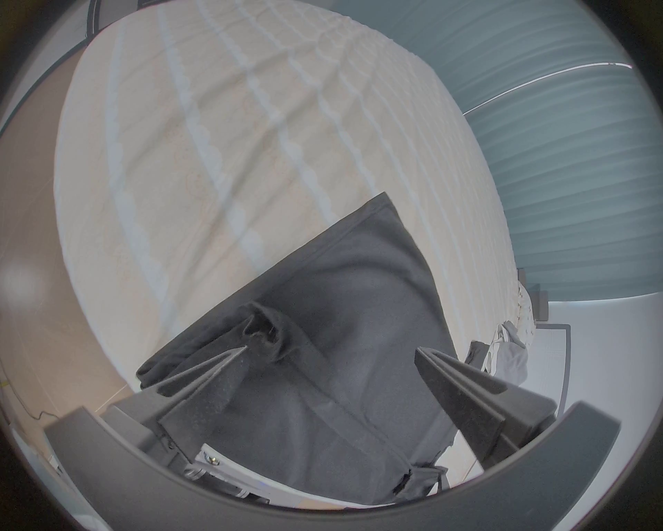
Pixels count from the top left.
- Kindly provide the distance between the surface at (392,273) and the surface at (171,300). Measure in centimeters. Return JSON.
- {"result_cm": 20.1}
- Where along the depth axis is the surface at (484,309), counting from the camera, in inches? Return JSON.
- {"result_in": 15.5}
